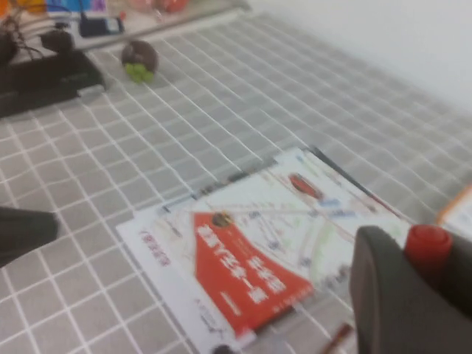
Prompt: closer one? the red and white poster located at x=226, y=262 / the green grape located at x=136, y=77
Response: The red and white poster.

